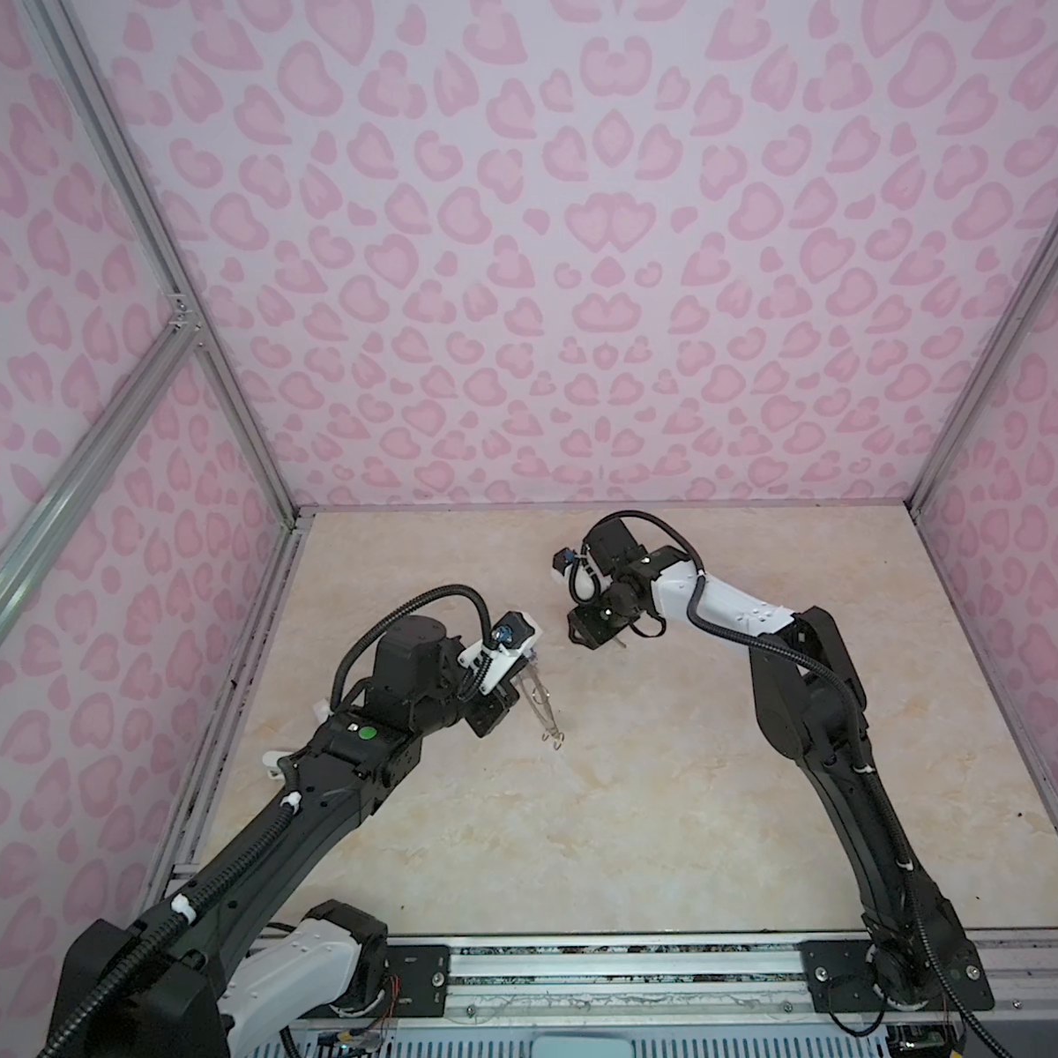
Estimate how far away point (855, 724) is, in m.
0.65
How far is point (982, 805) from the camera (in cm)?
88.1
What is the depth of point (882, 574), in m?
1.14
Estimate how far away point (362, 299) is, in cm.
95.9
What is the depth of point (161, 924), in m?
0.42
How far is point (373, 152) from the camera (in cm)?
82.4
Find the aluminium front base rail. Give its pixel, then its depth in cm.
(553, 980), 76.3 cm
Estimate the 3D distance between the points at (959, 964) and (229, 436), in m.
1.25
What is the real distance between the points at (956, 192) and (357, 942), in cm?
112.9
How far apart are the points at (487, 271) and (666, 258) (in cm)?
25.5
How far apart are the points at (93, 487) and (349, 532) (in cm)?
49.4
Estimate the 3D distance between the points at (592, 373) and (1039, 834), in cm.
89.5
